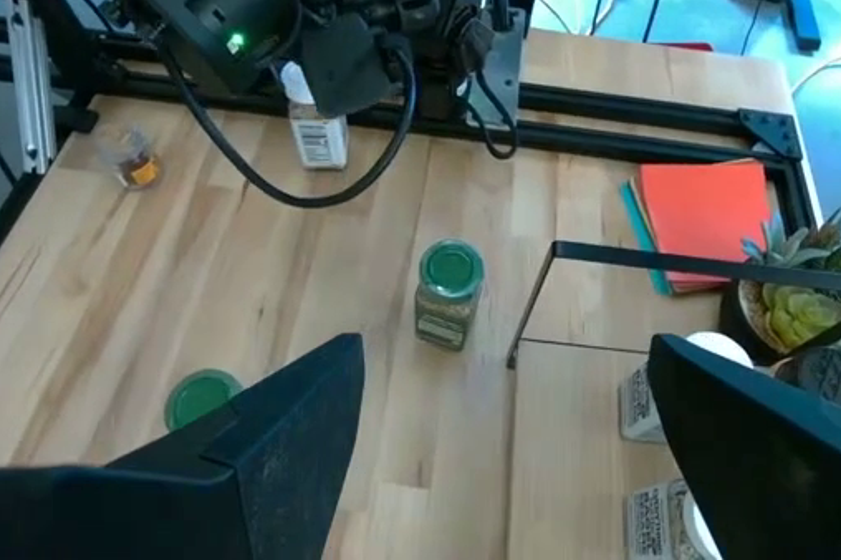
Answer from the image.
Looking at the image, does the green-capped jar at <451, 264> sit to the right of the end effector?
no
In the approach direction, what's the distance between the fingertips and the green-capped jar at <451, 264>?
about 248 mm
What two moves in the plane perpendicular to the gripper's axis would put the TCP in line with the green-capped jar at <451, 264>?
16 mm left, 74 mm down
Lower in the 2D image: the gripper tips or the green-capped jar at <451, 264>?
the gripper tips
